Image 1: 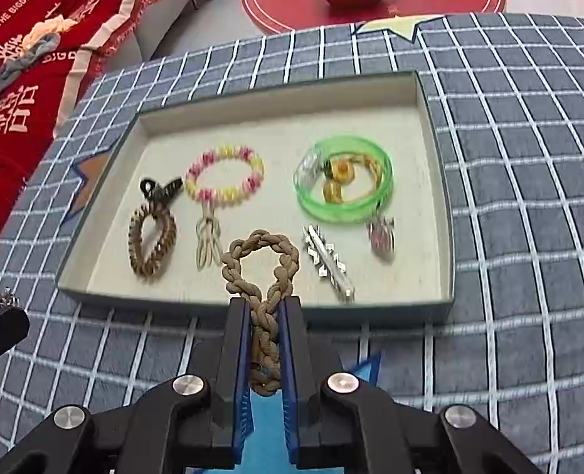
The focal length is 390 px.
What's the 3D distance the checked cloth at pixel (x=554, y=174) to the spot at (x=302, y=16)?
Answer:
659 millimeters
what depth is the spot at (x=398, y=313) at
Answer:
208 millimeters
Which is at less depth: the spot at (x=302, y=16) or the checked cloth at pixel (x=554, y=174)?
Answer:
the checked cloth at pixel (x=554, y=174)
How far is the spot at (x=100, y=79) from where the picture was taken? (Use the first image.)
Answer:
533 millimeters
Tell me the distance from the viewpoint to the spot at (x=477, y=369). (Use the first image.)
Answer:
198 millimeters
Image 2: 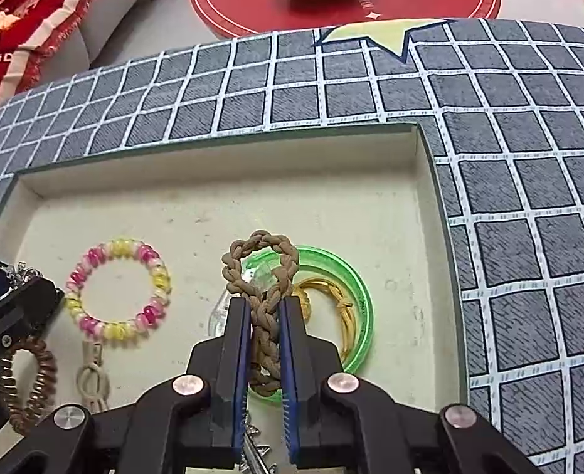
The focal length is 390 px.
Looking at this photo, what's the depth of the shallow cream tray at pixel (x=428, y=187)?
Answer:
184 millimeters
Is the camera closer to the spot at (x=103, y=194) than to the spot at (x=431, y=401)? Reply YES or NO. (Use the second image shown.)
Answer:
NO
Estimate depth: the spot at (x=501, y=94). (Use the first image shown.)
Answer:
308 millimeters
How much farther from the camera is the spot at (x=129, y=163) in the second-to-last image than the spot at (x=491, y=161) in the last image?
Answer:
153 millimeters
